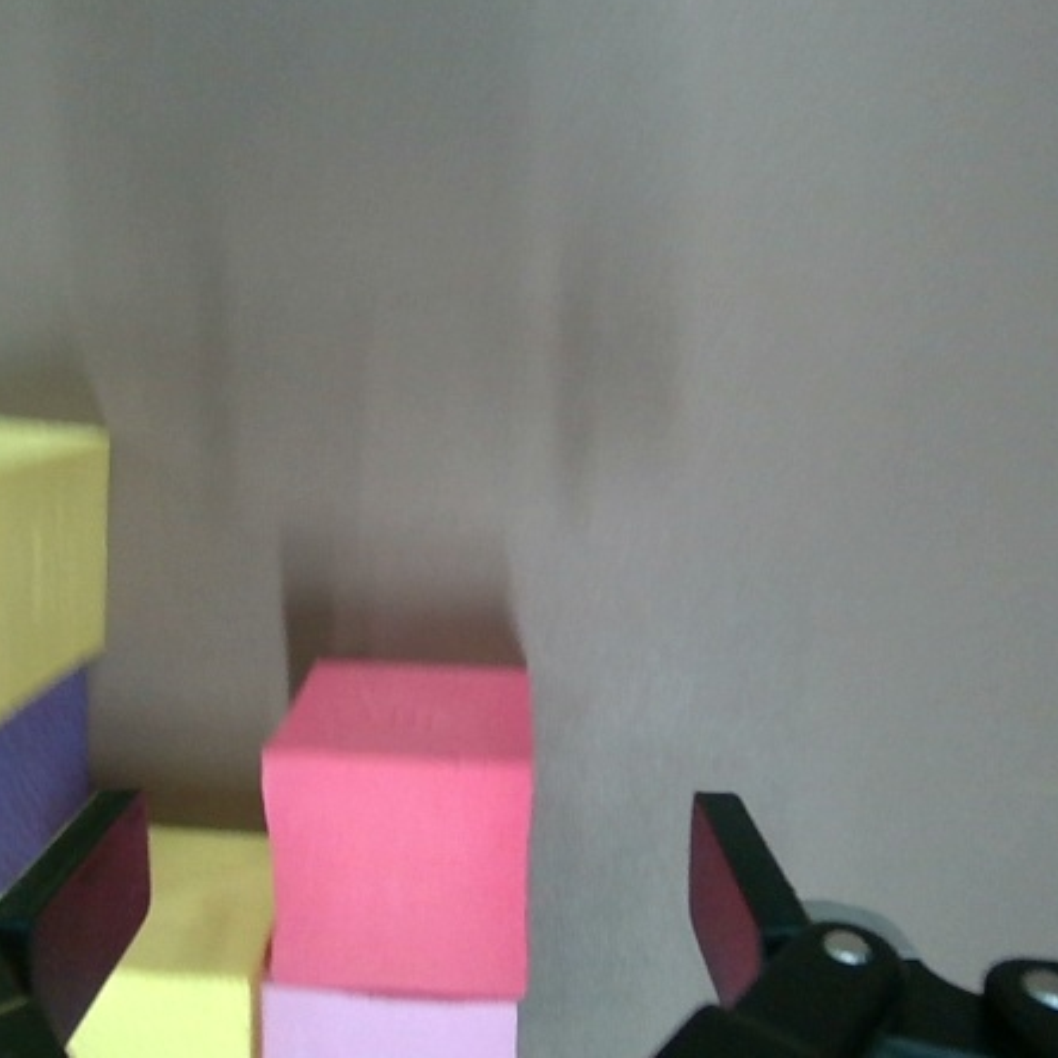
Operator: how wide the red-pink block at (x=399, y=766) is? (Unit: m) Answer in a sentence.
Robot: The red-pink block at (x=399, y=766) is approximately 0.056 metres in width.
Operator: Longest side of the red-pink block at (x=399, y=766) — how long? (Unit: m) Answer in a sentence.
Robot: End to end, the red-pink block at (x=399, y=766) spans about 0.080 metres.
